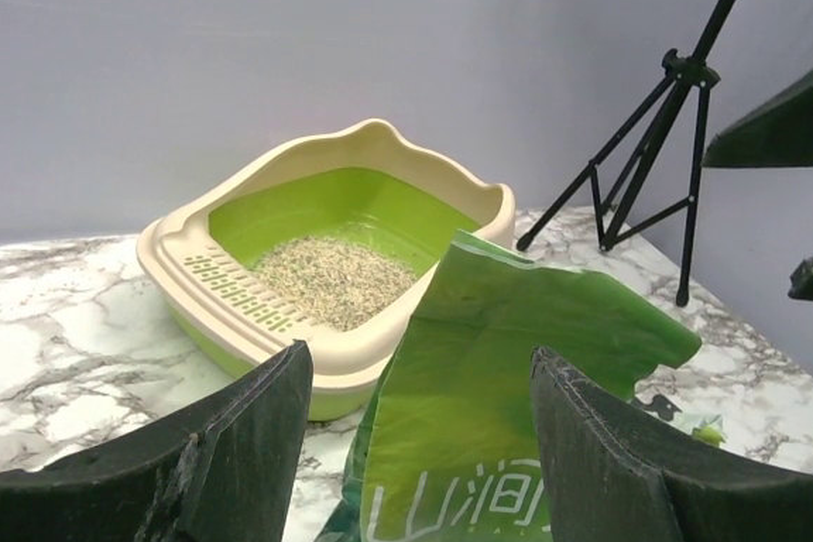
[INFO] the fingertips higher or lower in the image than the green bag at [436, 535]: higher
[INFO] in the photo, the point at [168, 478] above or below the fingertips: below
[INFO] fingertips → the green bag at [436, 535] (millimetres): 147
